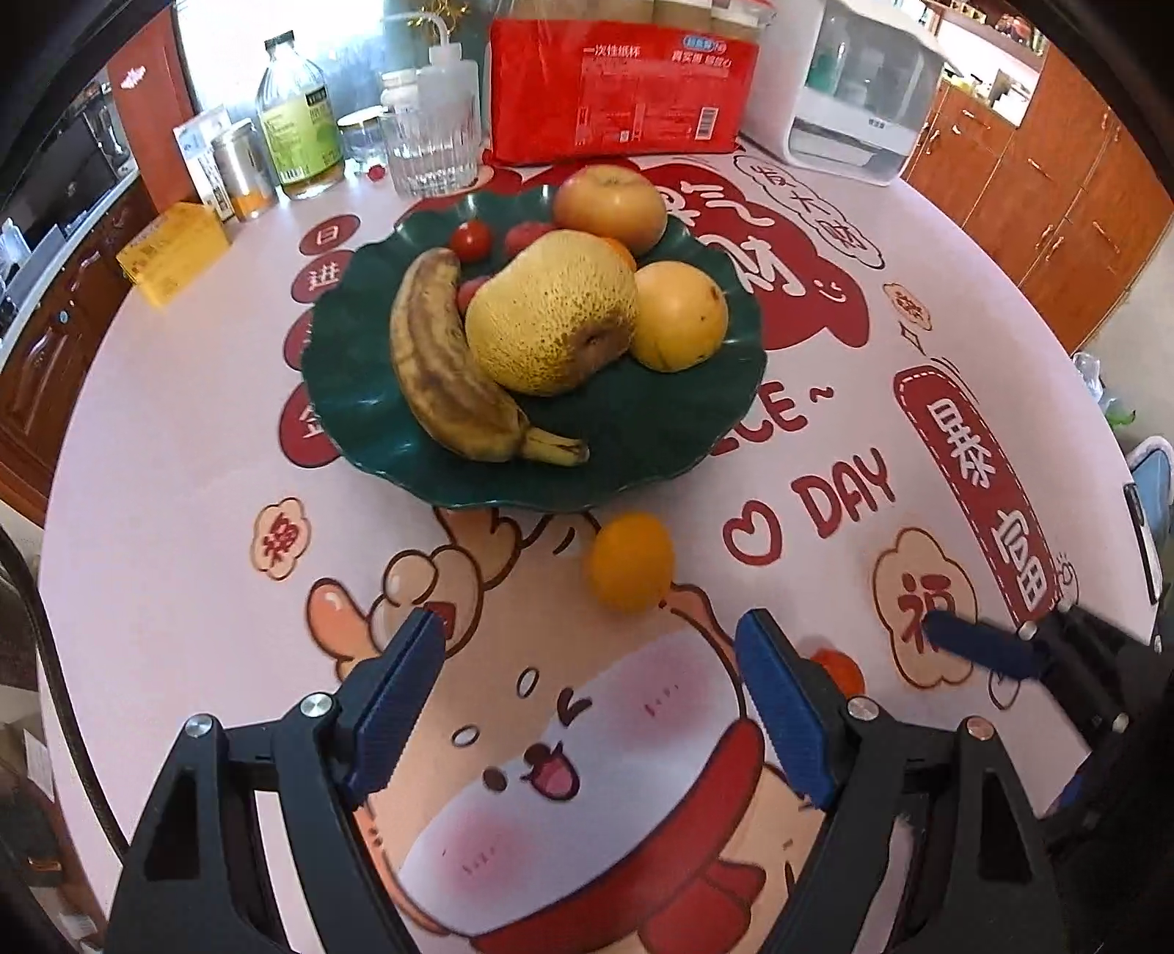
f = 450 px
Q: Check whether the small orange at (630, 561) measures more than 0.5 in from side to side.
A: yes
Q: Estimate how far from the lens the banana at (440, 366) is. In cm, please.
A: 17 cm
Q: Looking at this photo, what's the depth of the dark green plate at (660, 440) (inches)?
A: 7 in
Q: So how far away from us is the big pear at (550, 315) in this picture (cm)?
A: 15 cm
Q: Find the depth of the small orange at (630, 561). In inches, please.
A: 6 in
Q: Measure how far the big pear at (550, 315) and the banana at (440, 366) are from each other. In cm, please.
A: 5 cm
